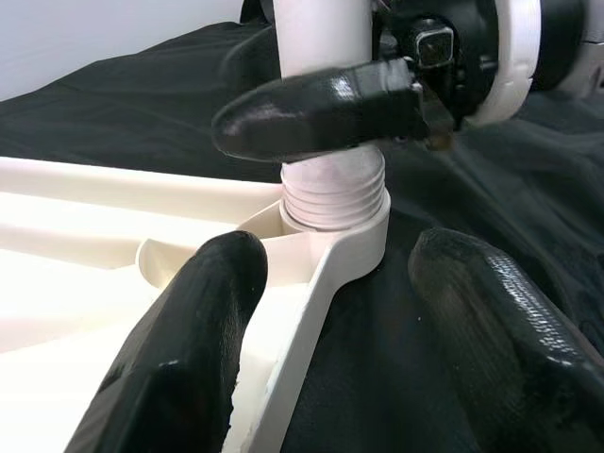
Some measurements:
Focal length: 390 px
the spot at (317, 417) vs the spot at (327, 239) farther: The spot at (327, 239)
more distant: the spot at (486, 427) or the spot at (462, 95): The spot at (462, 95)
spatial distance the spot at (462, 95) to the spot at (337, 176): 0.054 metres
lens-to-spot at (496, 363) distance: 0.063 metres
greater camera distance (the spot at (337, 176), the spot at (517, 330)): The spot at (337, 176)
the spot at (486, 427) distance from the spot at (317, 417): 0.095 metres
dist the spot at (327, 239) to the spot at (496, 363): 0.113 metres
